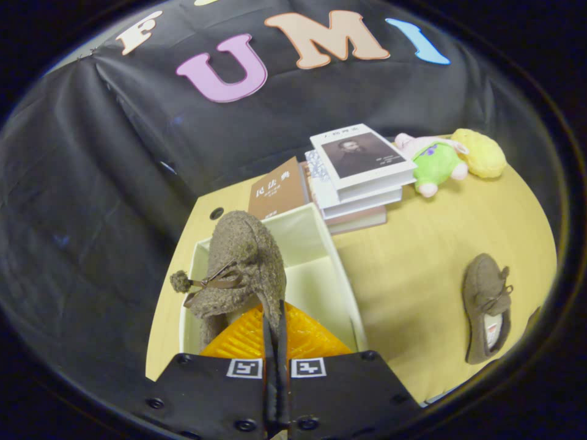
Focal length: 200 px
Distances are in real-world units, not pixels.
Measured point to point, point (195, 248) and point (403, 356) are 39.2 cm apart.
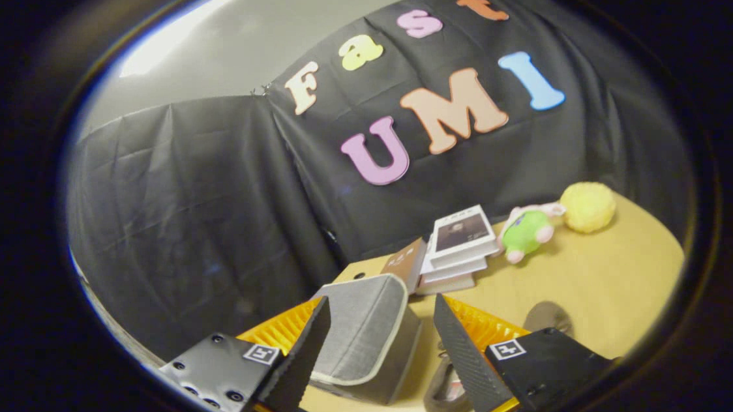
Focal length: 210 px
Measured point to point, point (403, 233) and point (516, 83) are 96.8 cm apart.
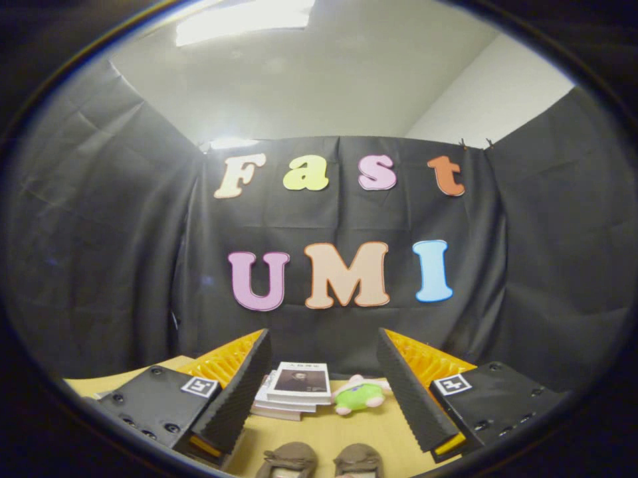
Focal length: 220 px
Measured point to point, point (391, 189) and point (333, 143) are 50.6 cm apart.
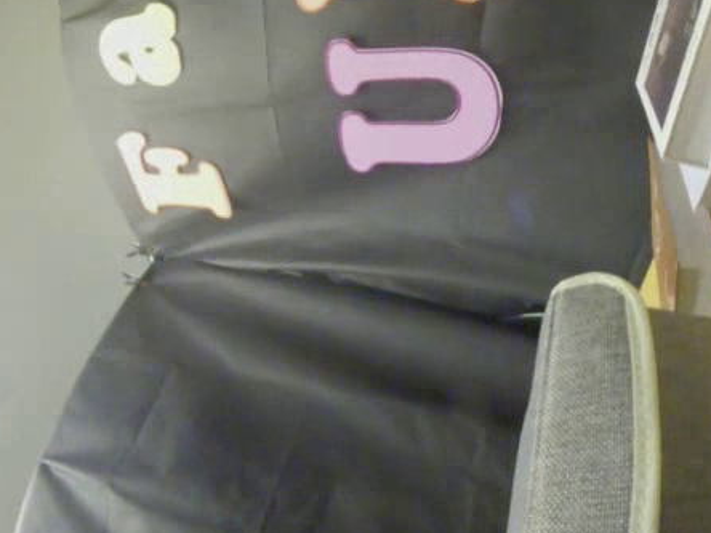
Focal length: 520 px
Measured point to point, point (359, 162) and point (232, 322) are 57.0 cm apart.
